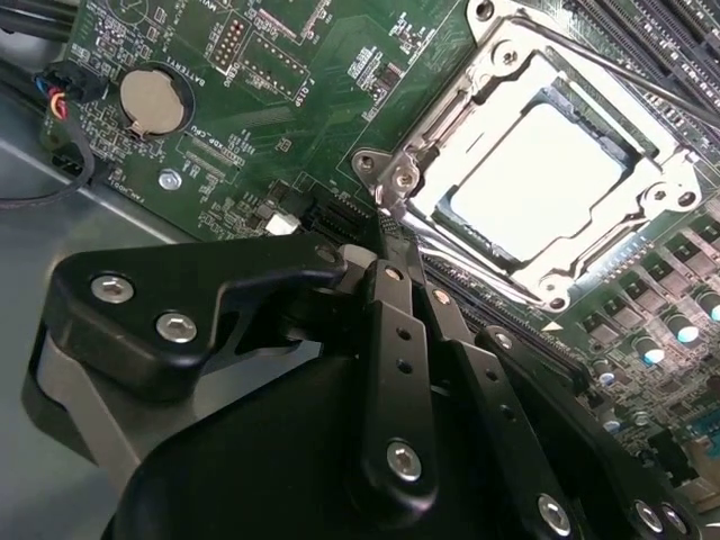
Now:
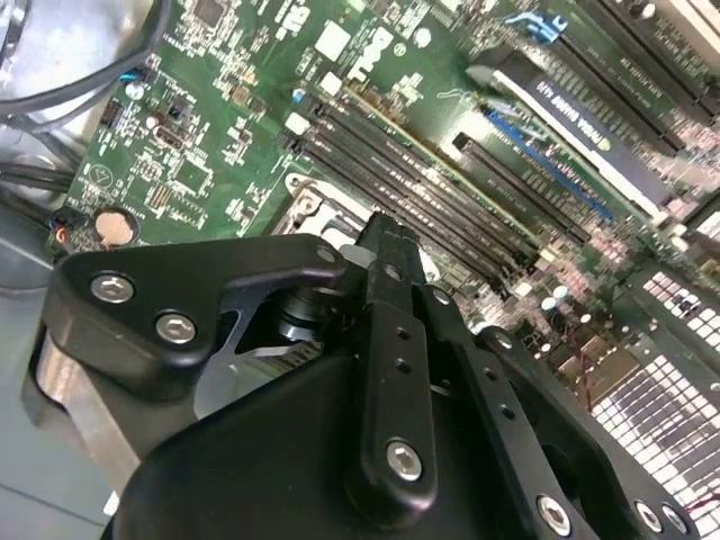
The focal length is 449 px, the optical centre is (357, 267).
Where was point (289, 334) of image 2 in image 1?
moved
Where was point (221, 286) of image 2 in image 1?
on the gripper
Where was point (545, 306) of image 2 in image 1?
out of view
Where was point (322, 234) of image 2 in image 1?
[523, 116]
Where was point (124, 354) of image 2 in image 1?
on the gripper
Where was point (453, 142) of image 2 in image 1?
out of view
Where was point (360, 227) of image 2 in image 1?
[591, 106]
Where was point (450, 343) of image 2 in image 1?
on the gripper
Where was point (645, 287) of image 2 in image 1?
out of view
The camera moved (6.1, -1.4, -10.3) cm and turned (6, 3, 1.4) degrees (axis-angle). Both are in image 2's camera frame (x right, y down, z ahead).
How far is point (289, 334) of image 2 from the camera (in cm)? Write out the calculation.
In image 1: it moved, so can't triangulate
Depth by eye ≈ 10.7 cm
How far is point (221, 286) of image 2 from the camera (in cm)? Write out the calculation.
In image 1: it moves with the camera, so can't triangulate
Depth by eye ≈ 8.3 cm
